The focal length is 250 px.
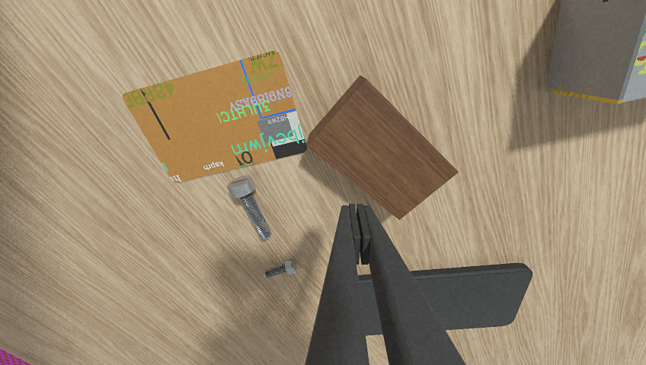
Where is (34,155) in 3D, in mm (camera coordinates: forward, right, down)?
(144, -168, -16)

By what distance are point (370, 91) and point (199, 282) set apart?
18.8 centimetres

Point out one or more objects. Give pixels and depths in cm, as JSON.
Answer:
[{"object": "card", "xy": [220, 118], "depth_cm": 13.4}, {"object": "phone", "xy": [461, 295], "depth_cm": 19.3}, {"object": "bolt", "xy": [244, 192], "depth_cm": 14.1}, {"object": "block", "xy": [379, 150], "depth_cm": 12.3}]

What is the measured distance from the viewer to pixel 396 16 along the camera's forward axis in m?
0.11

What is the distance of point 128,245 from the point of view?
0.18 meters

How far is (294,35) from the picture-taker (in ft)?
0.39

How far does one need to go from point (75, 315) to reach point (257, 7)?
0.936 feet

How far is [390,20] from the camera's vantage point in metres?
0.12

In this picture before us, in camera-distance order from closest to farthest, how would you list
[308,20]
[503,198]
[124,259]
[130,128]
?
[308,20] < [130,128] < [503,198] < [124,259]

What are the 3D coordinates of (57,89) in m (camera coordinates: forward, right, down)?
(0.128, -0.136, -0.048)

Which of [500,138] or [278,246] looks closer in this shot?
[500,138]

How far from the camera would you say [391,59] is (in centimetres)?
12.3

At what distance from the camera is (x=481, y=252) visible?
0.18 m

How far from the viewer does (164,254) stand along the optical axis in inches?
7.13

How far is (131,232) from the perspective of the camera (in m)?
0.17

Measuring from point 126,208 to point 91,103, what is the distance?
2.65 inches

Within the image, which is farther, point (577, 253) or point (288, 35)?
point (577, 253)

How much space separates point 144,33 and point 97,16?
0.02 metres
